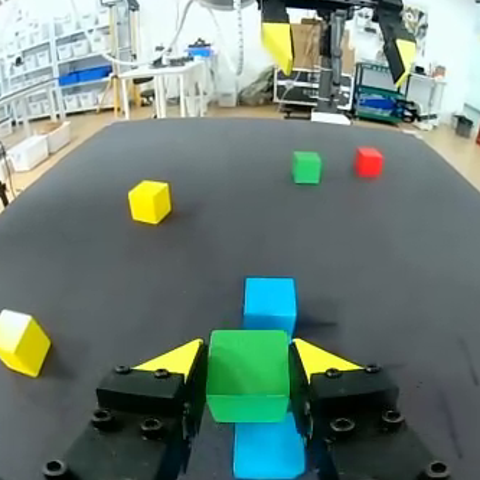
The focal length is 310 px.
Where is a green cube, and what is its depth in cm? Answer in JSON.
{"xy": [247, 359], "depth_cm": 9.9}
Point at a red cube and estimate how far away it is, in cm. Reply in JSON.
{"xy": [369, 160], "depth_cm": 37.9}
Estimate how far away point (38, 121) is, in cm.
360.0
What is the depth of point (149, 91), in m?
3.484
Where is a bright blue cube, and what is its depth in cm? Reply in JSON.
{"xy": [270, 300], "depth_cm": 17.5}
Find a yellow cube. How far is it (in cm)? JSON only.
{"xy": [149, 199], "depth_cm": 27.2}
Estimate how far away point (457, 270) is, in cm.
23.9
